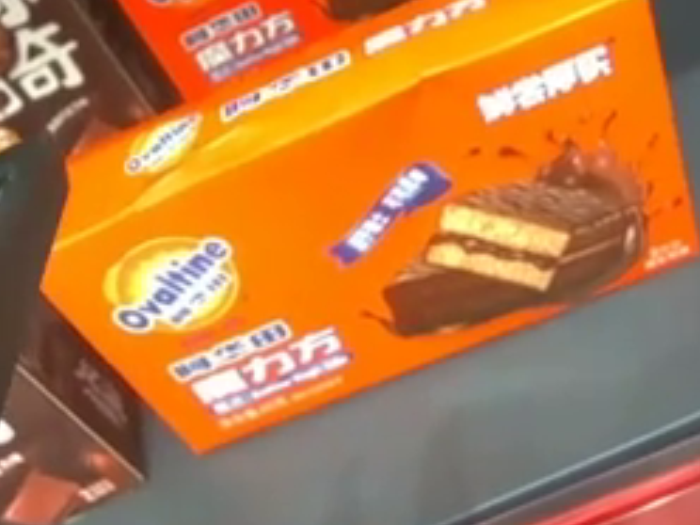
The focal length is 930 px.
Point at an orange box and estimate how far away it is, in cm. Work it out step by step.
Position in the image: (385, 204)
Endpoints: (80, 328), (664, 78)
Apparent size = √((664 − 80)² + (328 − 78)²) = 635 px
Physical size ≈ 17.1 cm
Depth = focal length × physical size ÷ apparent size = 930 × 17.1 ÷ 635 = 25.0 cm
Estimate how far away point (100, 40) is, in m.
0.40
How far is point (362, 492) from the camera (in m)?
0.27
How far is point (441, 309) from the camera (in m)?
0.28
